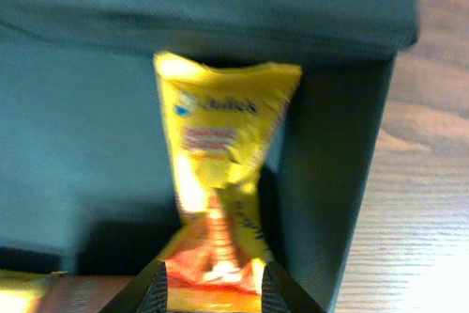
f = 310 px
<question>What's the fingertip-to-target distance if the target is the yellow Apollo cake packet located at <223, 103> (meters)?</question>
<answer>roughly 0.068 m</answer>
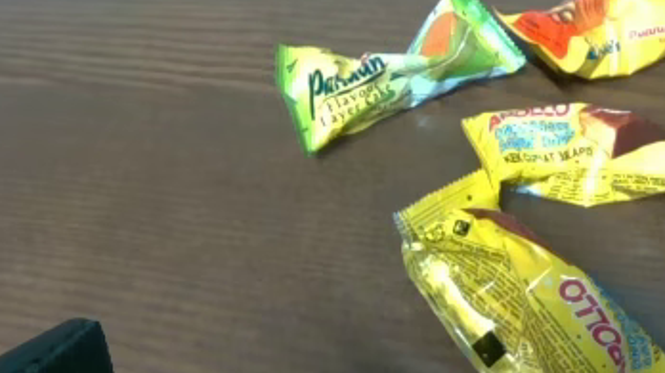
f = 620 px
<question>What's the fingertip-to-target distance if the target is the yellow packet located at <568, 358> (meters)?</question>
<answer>roughly 0.126 m</answer>
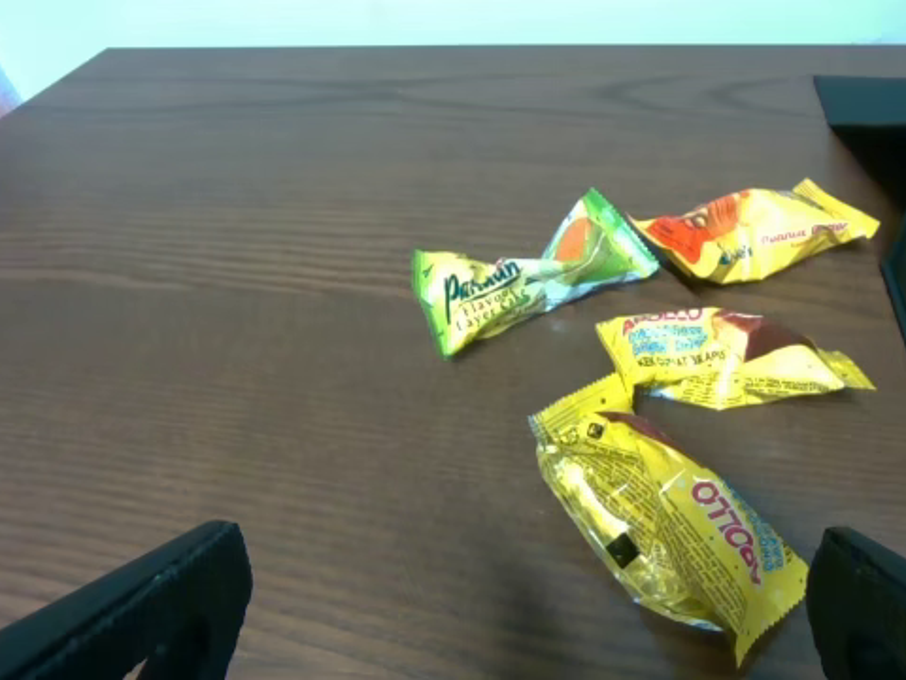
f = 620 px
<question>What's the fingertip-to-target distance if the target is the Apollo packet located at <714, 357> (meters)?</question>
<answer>roughly 0.191 m</answer>
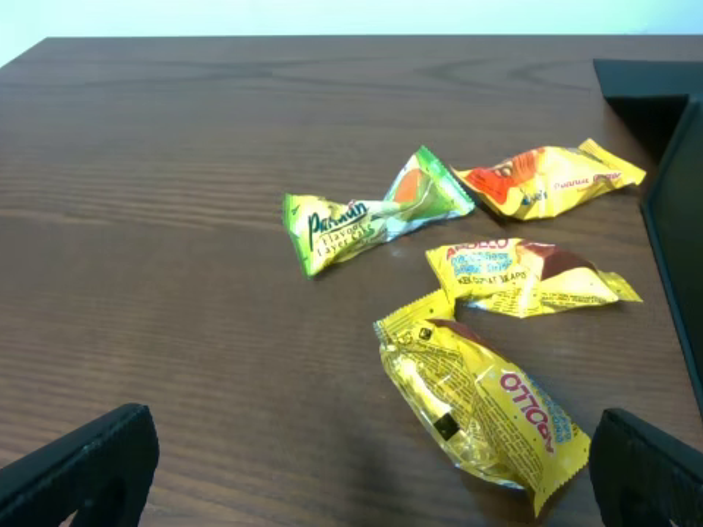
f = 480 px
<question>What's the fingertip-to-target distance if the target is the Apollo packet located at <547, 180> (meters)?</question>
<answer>roughly 0.261 m</answer>
